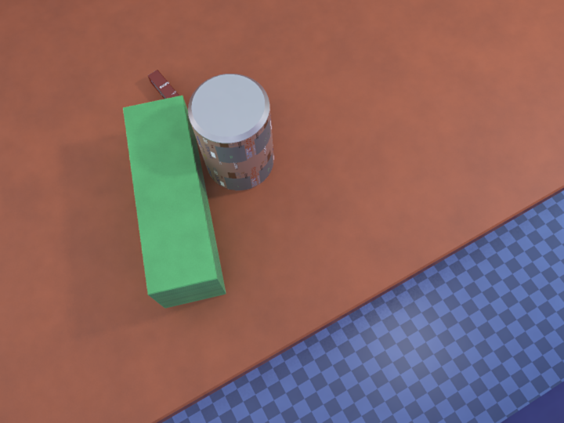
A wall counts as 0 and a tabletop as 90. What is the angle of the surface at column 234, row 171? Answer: 0 degrees
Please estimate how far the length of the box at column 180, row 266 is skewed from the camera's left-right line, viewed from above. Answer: 77 degrees
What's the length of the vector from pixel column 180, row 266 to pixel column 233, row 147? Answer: 11.6 centimetres
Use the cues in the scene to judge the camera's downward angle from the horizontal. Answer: 68 degrees
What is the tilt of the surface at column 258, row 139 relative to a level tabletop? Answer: 90 degrees
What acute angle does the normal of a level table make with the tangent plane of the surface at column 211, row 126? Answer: 90 degrees
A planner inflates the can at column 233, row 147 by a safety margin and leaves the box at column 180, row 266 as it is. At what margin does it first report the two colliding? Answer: 0.6 centimetres
